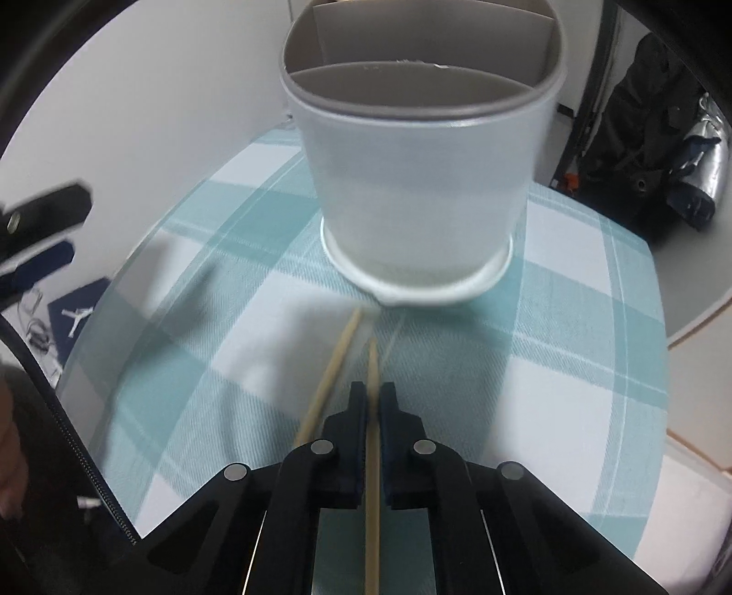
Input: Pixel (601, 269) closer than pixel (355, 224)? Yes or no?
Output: No.
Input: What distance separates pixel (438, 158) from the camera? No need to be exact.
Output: 7 cm.
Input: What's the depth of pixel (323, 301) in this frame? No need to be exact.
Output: 15 cm.
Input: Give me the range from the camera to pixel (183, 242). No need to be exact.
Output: 18 cm.
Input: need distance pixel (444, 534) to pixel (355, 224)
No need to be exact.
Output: 11 cm.
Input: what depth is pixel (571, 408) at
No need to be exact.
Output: 12 cm.
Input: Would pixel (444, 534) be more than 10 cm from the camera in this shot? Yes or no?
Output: No.
